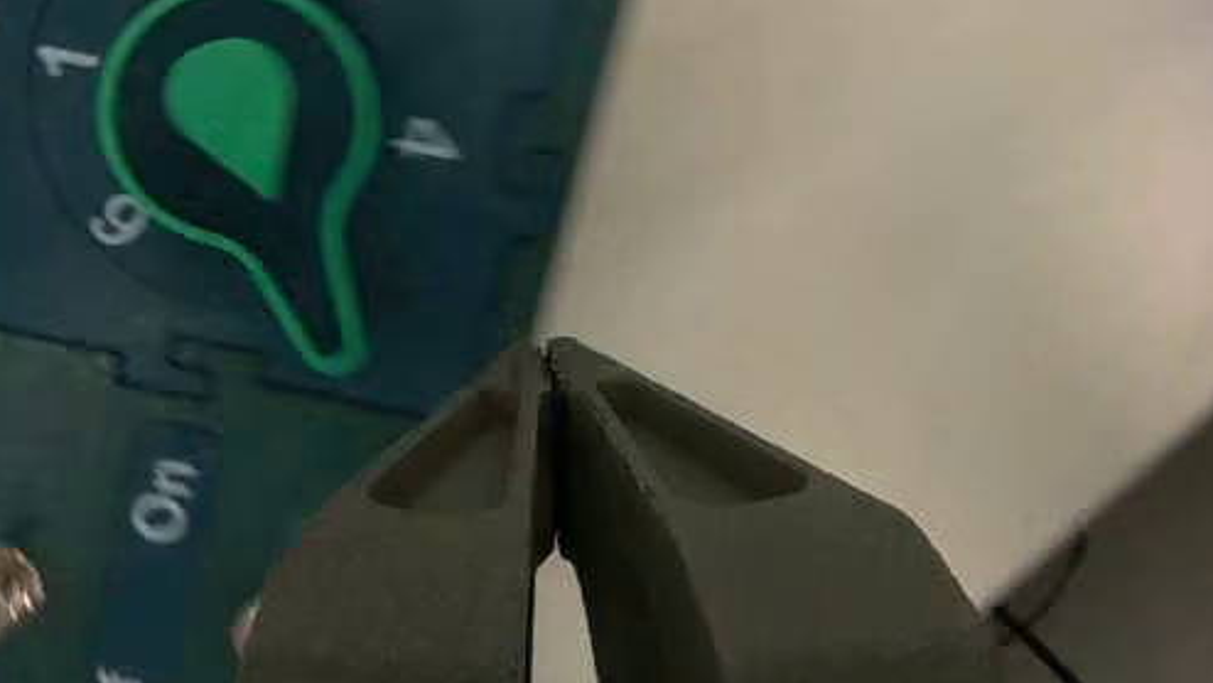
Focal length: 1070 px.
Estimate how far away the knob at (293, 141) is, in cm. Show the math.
Real size ≈ 3.9 cm
Edge pixels: (199, 243), (370, 60)
Apparent size = √((370 - 199)² + (243 - 60)²) = 250 px
Distance = focal length · real size / apparent size = 1070 · 3.9 / 250 = 16.7 cm
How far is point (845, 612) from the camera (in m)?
0.07
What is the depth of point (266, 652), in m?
0.07
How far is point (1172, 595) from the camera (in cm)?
47.1
